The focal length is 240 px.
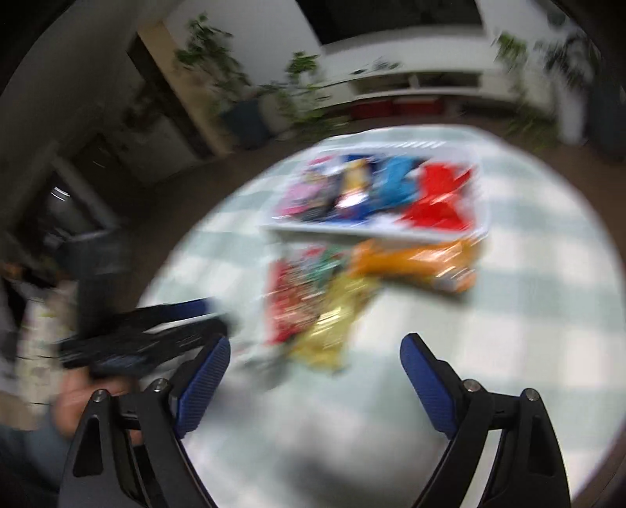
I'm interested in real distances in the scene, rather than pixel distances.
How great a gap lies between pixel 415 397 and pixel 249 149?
267.8 cm

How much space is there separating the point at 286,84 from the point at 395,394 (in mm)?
2321

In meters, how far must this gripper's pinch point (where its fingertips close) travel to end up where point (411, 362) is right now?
0.054

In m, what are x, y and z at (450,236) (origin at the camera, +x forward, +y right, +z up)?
(0.181, 0.118, 0.030)

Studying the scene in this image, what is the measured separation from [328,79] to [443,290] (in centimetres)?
207.5

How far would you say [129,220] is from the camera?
130.27 inches

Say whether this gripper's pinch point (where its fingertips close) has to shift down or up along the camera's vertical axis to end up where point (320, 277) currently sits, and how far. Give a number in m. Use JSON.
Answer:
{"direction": "up", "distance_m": 0.030}

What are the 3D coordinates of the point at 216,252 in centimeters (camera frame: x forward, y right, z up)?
(35.7, -15.4, 3.0)

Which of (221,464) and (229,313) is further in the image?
(229,313)

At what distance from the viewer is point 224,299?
11.29 inches

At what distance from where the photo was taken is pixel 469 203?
7.64 inches

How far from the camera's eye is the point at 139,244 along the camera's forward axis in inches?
86.66

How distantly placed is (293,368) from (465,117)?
1923mm

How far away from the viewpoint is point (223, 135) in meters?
2.452

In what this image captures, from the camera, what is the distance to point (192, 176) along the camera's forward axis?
8.924ft

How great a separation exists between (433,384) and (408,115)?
79.36 inches

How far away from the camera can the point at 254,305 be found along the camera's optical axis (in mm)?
262

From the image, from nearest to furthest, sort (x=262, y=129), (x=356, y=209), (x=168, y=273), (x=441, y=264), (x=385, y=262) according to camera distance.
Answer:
(x=441, y=264)
(x=385, y=262)
(x=356, y=209)
(x=168, y=273)
(x=262, y=129)

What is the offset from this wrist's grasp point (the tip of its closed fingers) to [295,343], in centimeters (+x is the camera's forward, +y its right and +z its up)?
(6.5, -1.7, -2.4)

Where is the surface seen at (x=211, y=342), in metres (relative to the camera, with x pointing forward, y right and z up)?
(0.098, -0.046, -0.032)

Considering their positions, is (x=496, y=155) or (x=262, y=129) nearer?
(x=496, y=155)

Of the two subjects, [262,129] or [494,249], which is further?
[262,129]

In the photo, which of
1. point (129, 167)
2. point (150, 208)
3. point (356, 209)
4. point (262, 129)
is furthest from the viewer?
point (129, 167)

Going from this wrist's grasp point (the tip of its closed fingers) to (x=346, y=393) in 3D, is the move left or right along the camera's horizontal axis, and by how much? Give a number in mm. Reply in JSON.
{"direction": "right", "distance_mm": 24}

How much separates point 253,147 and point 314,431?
8.485ft

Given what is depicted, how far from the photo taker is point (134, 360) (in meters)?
0.106

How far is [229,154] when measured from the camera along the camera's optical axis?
102.12 inches
